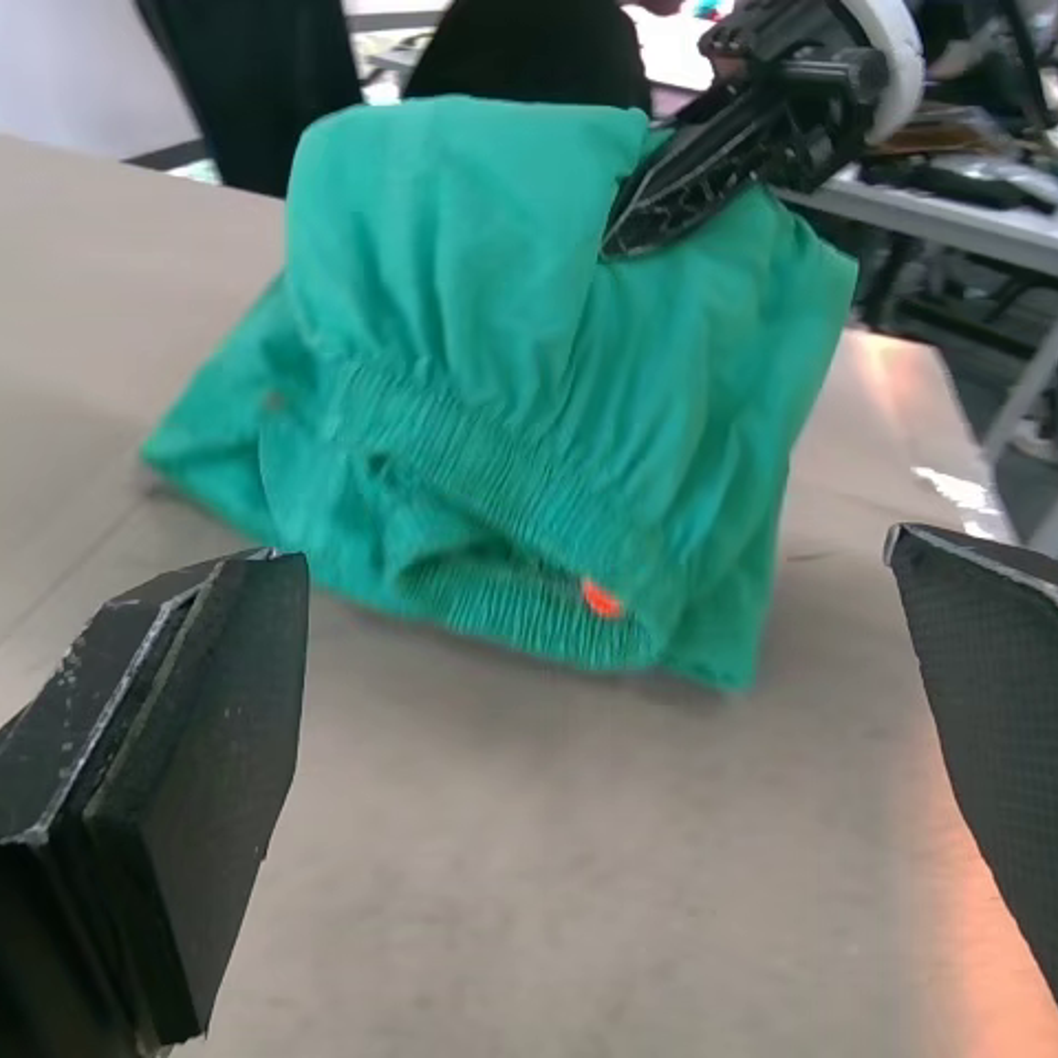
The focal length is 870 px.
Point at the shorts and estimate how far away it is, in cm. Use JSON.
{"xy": [527, 419], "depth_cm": 27.3}
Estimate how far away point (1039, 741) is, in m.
0.073
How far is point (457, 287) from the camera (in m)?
0.264
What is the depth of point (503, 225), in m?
0.267
